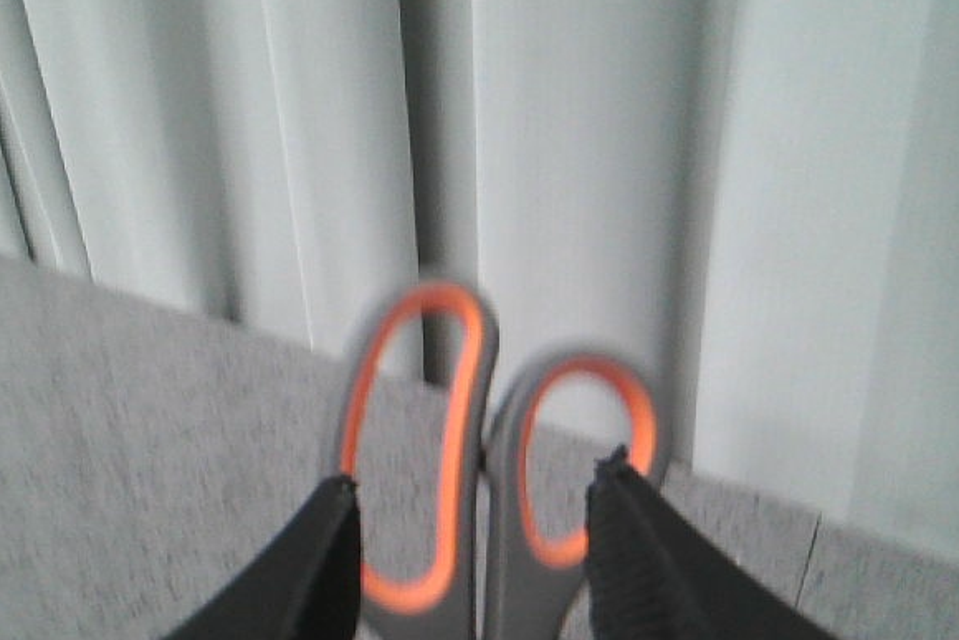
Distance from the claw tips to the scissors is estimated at 59 mm.
